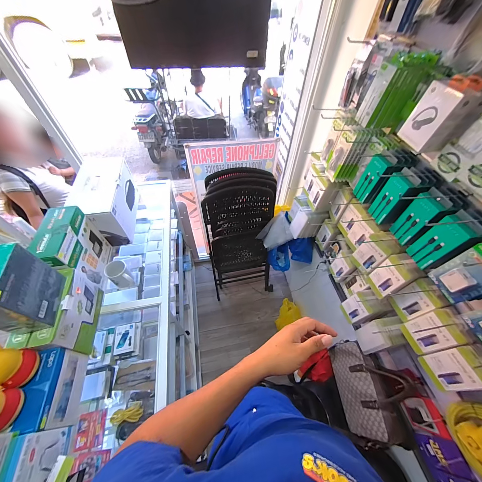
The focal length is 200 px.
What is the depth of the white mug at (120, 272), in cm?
84.4
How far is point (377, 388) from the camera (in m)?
0.806
